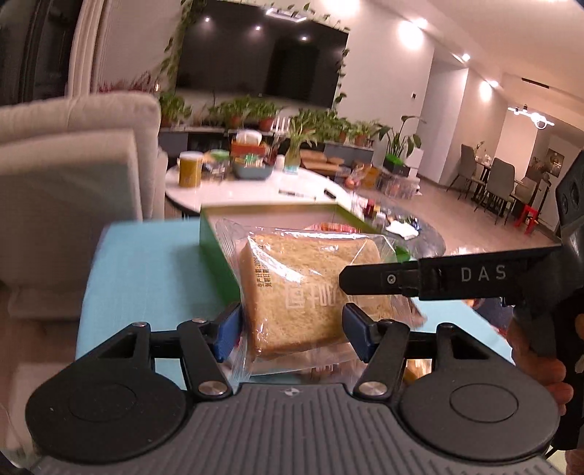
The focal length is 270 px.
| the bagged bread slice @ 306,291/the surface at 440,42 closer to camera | The bagged bread slice @ 306,291 |
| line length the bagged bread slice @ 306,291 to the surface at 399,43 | 362 centimeters |
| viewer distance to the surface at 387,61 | 255 centimeters |
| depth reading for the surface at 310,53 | 221 centimeters |
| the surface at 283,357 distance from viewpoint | 13 centimeters |
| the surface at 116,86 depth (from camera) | 167 centimeters |
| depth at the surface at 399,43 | 245 centimeters |
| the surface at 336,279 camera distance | 16 centimeters |
